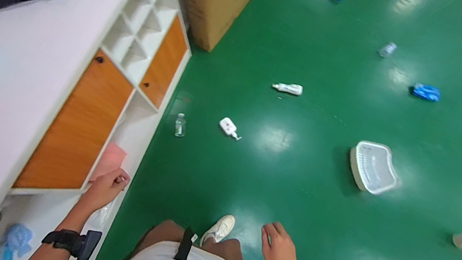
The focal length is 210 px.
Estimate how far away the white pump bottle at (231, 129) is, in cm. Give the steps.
Endpoints: (222, 119), (238, 140)
Real size: about 20.3 cm
Apparent size = sqrt((238 - 222)^2 + (140 - 119)^2) = 26 px
Depth = focal length * real size / apparent size = 210 * 20.3 / 26 = 164.0 cm
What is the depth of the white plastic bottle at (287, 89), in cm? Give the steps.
Endpoints: (272, 84), (302, 91)
Real size: about 25.8 cm
Apparent size = sqrt((302 - 272)^2 + (91 - 84)^2) = 31 px
Depth = focal length * real size / apparent size = 210 * 25.8 / 31 = 174.8 cm
